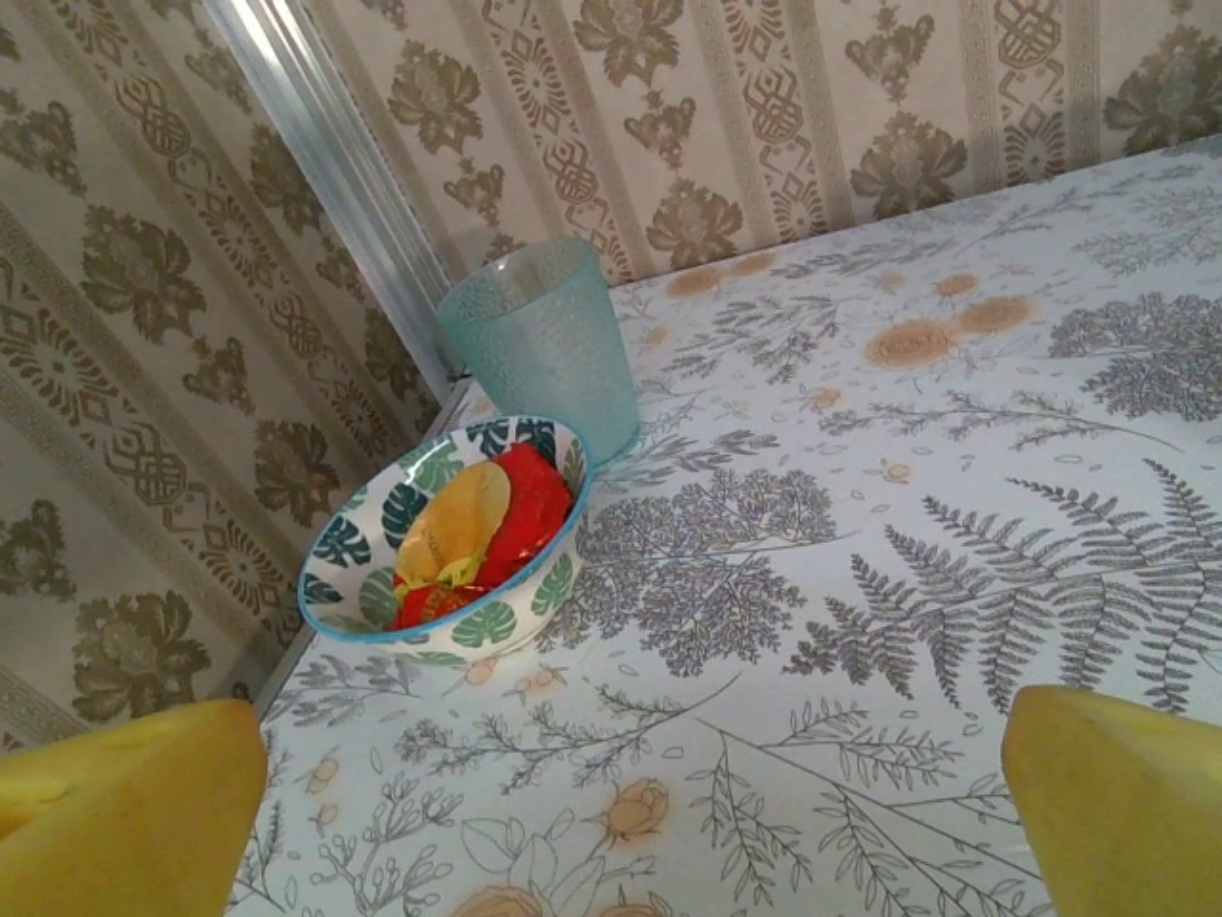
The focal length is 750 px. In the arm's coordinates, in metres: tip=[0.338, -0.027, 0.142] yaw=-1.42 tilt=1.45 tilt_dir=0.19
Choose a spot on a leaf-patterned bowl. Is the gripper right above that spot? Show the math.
Leaf-patterned bowl: pixel (346, 587)
Spot straight below the gripper: below the picture
Offset right in the picture ≈ -0.145 m
Offset up in the picture ≈ 0.162 m
Picture right, in the arm's axes = (cos(yaw), sin(yaw)) = (cos(-1.42), sin(-1.42)) = (0.150, -0.989)
Picture up, in the arm's axes = (-sin(yaw), cos(yaw)) = (0.989, 0.150)
Move = offset right · picture right + offset up · picture up = -0.145 · (0.150, -0.989) + 0.162 · (0.989, 0.150) = (0.138, 0.168) m
New position = tip + move = (0.338, -0.027) + (0.138, 0.168) = (0.476, 0.141) m
Length of the move = √(0.138² + 0.168²) = 0.217 m
Lined up (within 0.02 m)? 0.217 ≥ 0.02, so no
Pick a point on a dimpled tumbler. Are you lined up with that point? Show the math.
Dimpled tumbler: pixel (531, 325)
Spot straight below the gripper: below the picture
Offset right in the picture ≈ -0.049 m
Offset up in the picture ≈ 0.231 m
Picture right, in the arm's axes = (cos(yaw), sin(yaw)) = (cos(-1.42), sin(-1.42)) = (0.150, -0.989)
Picture up, in the arm's axes = (-sin(yaw), cos(yaw)) = (0.989, 0.150)
Move = offset right · picture right + offset up · picture up = -0.049 · (0.150, -0.989) + 0.231 · (0.989, 0.150) = (0.221, 0.083) m
New position = tip + move = (0.338, -0.027) + (0.221, 0.083) = (0.559, 0.056) m
Length of the move = √(0.221² + 0.083²) = 0.236 m
Lined up (within 0.02 m)? 0.236 ≥ 0.02, so no
